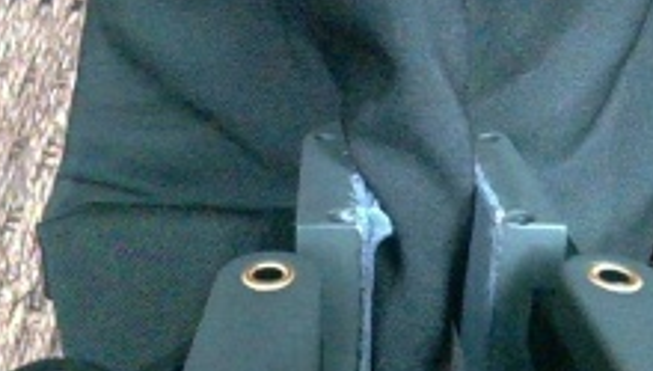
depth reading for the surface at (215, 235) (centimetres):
15.5
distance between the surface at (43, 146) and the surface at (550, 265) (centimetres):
18.5
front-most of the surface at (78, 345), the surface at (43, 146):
surface at (78, 345)
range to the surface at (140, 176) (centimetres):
16.6
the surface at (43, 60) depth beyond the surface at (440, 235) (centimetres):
13.4
